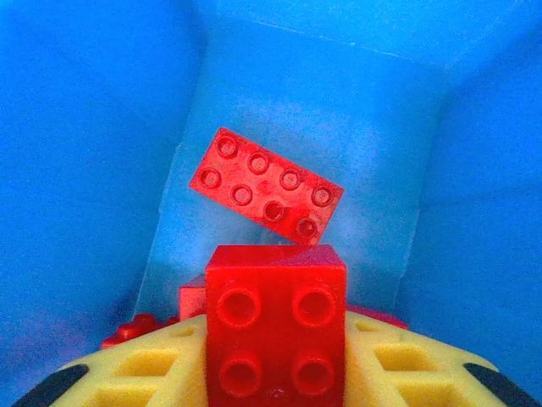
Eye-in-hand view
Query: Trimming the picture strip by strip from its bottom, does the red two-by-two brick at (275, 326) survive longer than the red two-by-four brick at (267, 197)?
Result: no
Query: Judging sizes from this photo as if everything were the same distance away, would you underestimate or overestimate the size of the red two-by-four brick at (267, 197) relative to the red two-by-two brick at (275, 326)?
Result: underestimate
